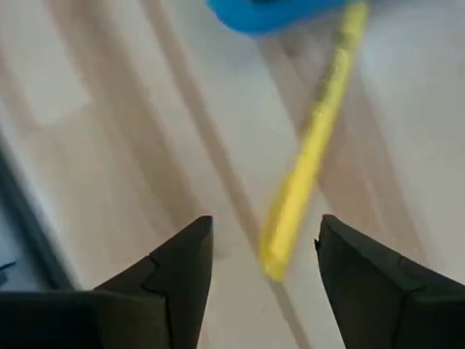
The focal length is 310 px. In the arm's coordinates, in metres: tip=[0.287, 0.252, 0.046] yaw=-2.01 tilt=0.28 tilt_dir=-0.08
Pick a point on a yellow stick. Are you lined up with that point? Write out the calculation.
Yellow stick: at (278, 236)
Spot straight below the gripper: (263, 202)
Gap right in the picture ~ 0.008 m
Gap up in the picture ~ -0.015 m
Picture right, in the arm's axes = (cos(yaw), sin(yaw)) = (cos(-2.01), sin(-2.01)) = (-0.425, -0.905)
Picture up, in the arm's axes = (-sin(yaw), cos(yaw)) = (0.905, -0.425)
Move = gap right * picture right + gap up * picture up = 0.008 * (-0.425, -0.905) + (-0.015) * (0.905, -0.425) = (-0.017, -0.001) m
New position = tip + move = (0.287, 0.252) + (-0.017, -0.001) = (0.270, 0.251) m
Length of the move = sqrt((-0.017)**2 + (-0.001)**2) = 0.017 m
Lined up (within 0.02 m)? 0.017 < 0.02, so yes
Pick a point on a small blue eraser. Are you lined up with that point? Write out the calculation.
Small blue eraser: at (250, 15)
Spot straight below the gripper: (263, 202)
Gap right in the picture ~ -0.006 m
Gap up in the picture ~ 0.082 m
Picture right, in the arm's axes = (cos(yaw), sin(yaw)) = (cos(-2.01), sin(-2.01)) = (-0.425, -0.905)
Picture up, in the arm's axes = (-sin(yaw), cos(yaw)) = (0.905, -0.425)
Move = gap right * picture right + gap up * picture up = -0.006 * (-0.425, -0.905) + 0.082 * (0.905, -0.425) = (0.077, -0.029) m
New position = tip + move = (0.287, 0.252) + (0.077, -0.029) = (0.364, 0.223) m
Length of the move = sqrt(0.077**2 + (-0.029)**2) = 0.082 m
Lined up (within 0.02 m)? 0.082 >= 0.02, so no
